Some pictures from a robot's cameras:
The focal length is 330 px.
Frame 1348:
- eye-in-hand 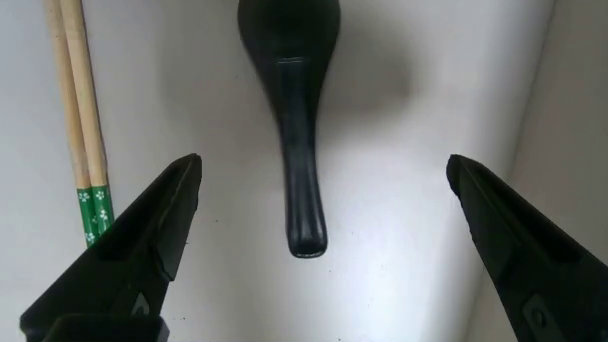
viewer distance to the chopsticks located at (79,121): 17.5 cm
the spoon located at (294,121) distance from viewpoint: 17.5 cm
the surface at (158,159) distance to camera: 18.8 cm
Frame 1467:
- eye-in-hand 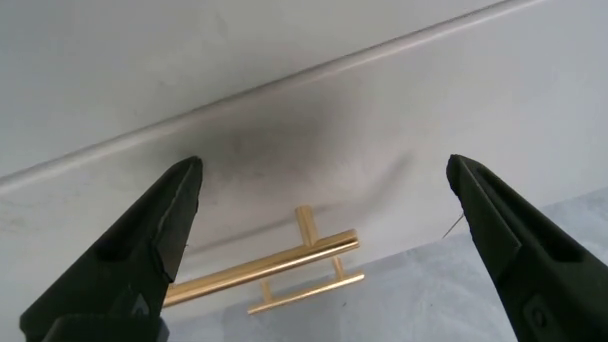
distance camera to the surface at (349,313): 61.4 cm
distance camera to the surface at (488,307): 56.7 cm
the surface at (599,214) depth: 58.7 cm
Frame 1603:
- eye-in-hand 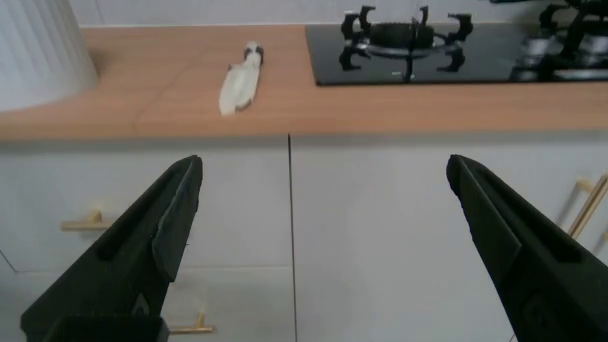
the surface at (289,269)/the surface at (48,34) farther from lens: The surface at (289,269)
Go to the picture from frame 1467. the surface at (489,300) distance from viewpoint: 57.1 cm
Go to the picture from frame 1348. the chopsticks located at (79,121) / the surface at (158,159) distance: 4.4 cm
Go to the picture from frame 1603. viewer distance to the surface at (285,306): 53.7 cm
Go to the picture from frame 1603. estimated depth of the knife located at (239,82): 39.4 cm
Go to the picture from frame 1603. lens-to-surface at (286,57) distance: 52.6 cm
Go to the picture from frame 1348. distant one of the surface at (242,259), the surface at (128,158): The surface at (242,259)
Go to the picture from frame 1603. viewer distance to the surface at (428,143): 35.2 cm
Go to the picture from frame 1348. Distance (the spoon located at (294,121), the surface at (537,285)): 12.6 cm
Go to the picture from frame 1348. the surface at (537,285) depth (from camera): 8.3 cm
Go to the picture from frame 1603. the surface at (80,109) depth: 35.3 cm
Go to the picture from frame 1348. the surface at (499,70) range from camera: 17.6 cm
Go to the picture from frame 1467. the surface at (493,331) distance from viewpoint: 55.1 cm
